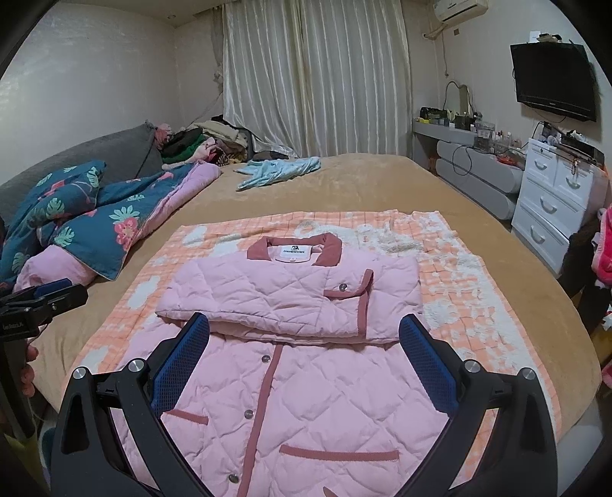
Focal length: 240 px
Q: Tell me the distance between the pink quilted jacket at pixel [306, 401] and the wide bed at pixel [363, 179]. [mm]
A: 1056 mm.
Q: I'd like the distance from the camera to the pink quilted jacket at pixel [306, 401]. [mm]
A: 265 mm.
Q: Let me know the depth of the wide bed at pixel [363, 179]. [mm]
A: 1113 mm.
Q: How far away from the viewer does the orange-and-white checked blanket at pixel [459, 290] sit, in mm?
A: 430 mm.
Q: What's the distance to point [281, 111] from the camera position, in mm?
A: 2351 mm.
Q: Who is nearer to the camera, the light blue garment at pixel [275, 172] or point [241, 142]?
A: The light blue garment at pixel [275, 172].
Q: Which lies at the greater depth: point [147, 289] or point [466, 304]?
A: Point [147, 289].
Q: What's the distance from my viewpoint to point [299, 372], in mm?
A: 308 mm.
